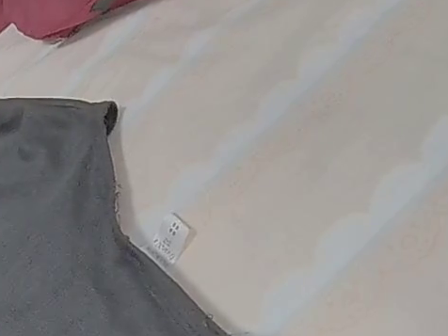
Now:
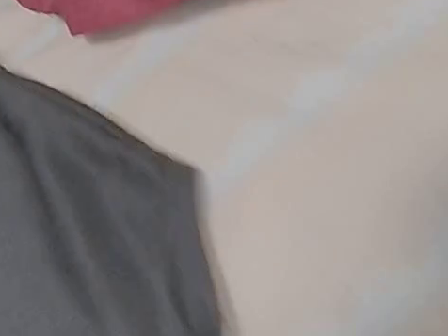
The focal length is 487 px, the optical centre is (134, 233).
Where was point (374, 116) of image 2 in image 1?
[226, 50]
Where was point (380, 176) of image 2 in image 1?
[226, 80]
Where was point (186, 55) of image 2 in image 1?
[125, 44]
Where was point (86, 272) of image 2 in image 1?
[54, 170]
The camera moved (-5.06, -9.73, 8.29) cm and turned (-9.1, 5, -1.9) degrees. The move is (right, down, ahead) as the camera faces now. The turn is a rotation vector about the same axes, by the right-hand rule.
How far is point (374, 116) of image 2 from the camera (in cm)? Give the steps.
Same point in image 1: (226, 50)
Lens distortion: too large to triangulate
Estimated depth ≈ 15.7 cm
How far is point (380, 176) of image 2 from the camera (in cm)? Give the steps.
Same point in image 1: (226, 80)
Lens distortion: too large to triangulate
Estimated depth ≈ 14.9 cm
